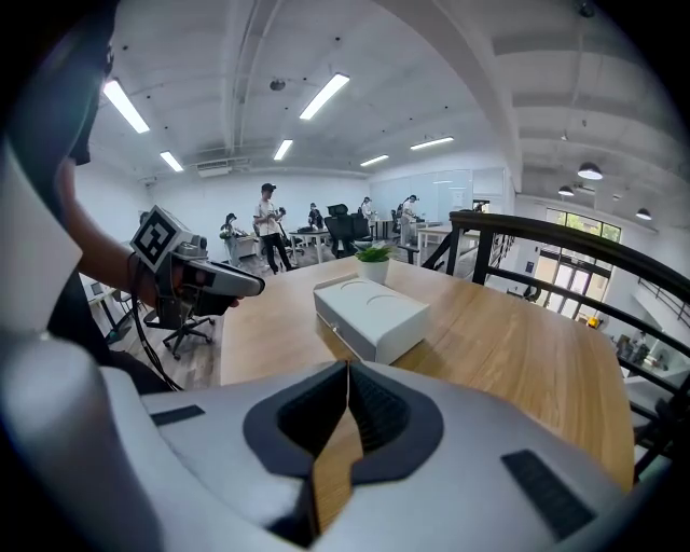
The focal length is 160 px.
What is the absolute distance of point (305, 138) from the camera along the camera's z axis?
398.0 centimetres

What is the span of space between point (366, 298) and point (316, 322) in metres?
0.147

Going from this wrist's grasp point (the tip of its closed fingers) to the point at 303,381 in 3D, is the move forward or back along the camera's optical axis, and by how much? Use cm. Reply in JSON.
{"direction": "back", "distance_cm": 3.0}

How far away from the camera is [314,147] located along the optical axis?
4.575 meters

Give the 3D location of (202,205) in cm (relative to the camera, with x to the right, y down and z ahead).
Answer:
(-457.4, -233.2, 383.9)

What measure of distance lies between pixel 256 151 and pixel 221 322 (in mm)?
5238

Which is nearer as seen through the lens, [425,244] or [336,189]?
[425,244]

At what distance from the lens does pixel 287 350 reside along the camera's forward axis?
31.7 cm

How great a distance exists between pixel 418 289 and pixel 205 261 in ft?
1.876

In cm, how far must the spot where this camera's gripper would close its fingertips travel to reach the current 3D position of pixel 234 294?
18.1

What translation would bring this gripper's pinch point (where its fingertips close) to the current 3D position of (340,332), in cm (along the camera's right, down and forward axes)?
(-1.0, 5.9, 23.0)

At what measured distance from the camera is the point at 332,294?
387mm

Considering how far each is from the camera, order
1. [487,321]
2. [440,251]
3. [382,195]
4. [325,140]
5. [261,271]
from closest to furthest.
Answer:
[487,321] → [440,251] → [261,271] → [325,140] → [382,195]

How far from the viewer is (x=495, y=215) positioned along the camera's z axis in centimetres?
51.9

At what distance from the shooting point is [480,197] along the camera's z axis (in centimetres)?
385.4

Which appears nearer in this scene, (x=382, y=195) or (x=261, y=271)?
(x=261, y=271)

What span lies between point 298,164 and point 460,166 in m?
5.373

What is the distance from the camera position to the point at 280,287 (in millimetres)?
628

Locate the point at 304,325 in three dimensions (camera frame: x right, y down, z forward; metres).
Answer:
(-0.111, 0.115, 0.400)

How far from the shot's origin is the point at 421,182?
4946 mm

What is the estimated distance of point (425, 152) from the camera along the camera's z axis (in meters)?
4.339

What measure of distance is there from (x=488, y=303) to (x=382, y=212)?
668.8 centimetres

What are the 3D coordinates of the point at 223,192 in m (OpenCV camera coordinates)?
(-3.984, -2.798, 4.115)

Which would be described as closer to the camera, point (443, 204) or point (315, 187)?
point (443, 204)

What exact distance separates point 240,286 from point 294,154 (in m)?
6.530

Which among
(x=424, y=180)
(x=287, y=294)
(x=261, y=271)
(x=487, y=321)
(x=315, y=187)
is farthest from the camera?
(x=315, y=187)

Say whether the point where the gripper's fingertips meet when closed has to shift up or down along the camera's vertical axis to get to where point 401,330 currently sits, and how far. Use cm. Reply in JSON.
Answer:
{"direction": "down", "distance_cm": 3.1}
